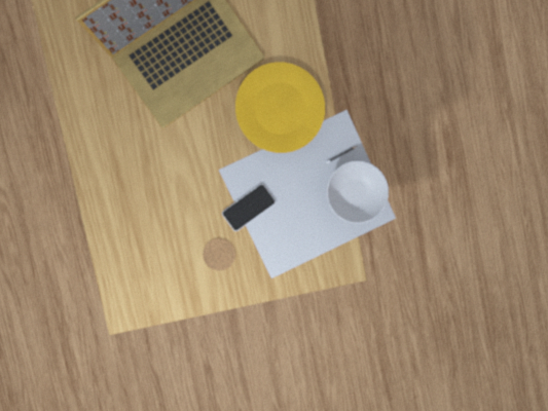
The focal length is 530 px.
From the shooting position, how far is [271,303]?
7.235ft

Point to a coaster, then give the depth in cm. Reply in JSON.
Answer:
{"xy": [219, 254], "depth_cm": 151.4}

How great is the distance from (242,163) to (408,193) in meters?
0.961

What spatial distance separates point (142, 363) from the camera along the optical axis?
2.192 meters

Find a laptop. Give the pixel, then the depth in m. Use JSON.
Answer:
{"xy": [173, 33], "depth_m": 1.487}

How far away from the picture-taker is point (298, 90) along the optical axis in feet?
4.954

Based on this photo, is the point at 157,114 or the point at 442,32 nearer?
the point at 157,114

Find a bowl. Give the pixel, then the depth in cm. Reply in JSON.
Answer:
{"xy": [357, 192], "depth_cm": 152.3}

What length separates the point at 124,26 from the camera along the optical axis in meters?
1.399

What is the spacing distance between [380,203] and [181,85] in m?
0.638

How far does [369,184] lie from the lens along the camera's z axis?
1.520 m

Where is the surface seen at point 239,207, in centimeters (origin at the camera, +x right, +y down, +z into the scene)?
(-9.7, 0.5, 150.8)

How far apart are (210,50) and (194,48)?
0.136 feet

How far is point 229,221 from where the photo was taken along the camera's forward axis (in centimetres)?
150.8

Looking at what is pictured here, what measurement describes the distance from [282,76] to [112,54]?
0.456m

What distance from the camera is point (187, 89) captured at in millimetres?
1492

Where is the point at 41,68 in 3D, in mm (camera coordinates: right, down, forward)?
(-895, -529, 2151)

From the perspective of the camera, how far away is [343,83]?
2194 mm

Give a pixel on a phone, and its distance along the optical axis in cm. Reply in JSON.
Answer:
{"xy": [249, 208], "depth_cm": 150.9}
